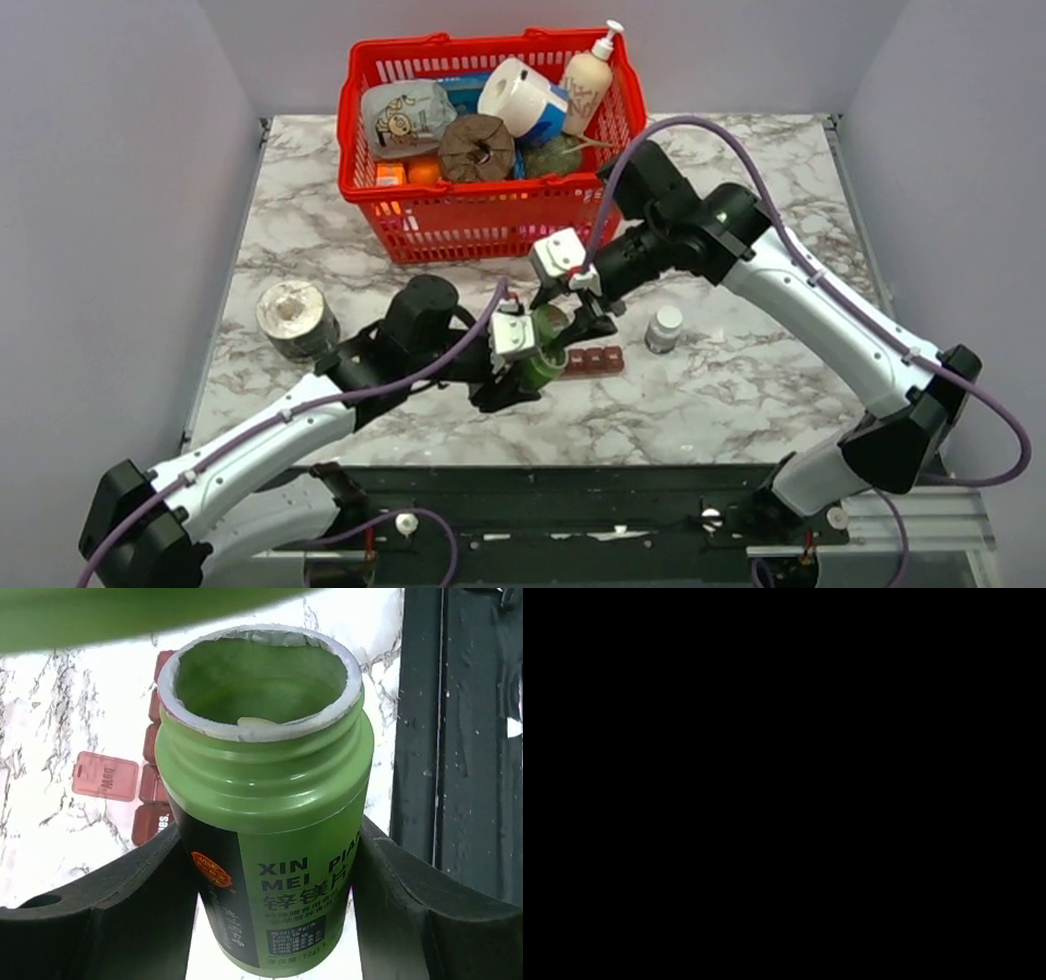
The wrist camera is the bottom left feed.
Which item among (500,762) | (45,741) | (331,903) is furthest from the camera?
(45,741)

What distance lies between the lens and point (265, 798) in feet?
0.27

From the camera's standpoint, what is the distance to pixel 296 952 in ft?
0.40

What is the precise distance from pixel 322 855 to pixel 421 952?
0.118 ft

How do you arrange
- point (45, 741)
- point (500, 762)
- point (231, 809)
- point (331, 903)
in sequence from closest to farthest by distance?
point (231, 809) → point (331, 903) → point (500, 762) → point (45, 741)

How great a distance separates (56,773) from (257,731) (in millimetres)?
289

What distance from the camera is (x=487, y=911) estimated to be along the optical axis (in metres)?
0.06

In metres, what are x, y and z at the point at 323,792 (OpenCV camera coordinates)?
(0.012, 0.002, 0.083)

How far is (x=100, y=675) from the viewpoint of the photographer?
1.107 feet

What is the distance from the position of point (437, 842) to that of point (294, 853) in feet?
0.78

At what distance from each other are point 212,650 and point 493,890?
273mm

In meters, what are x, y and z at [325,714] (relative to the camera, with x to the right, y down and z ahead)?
(0.012, -0.012, 0.075)

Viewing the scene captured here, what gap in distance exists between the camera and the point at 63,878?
0.30 m

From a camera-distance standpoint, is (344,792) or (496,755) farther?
(496,755)

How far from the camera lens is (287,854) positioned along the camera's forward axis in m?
0.09

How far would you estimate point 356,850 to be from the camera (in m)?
0.12

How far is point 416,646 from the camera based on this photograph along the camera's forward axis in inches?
13.12

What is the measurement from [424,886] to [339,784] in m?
0.03

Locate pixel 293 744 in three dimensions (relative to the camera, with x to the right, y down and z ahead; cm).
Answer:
(0.6, -0.7, 7.4)

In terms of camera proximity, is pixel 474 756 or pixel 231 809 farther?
pixel 474 756

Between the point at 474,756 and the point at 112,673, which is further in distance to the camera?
the point at 112,673

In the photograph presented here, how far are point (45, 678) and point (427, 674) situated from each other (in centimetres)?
30.0

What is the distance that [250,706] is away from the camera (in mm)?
110
